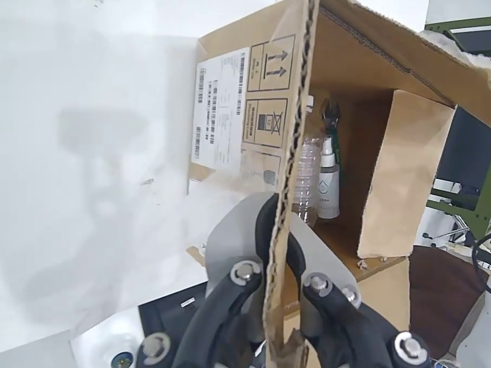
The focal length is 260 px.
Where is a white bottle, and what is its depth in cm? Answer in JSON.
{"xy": [329, 175], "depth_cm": 37.5}
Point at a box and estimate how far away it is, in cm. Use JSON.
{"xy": [399, 124], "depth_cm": 30.9}
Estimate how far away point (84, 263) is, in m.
0.25
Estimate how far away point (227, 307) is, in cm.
7.7
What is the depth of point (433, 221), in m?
2.97
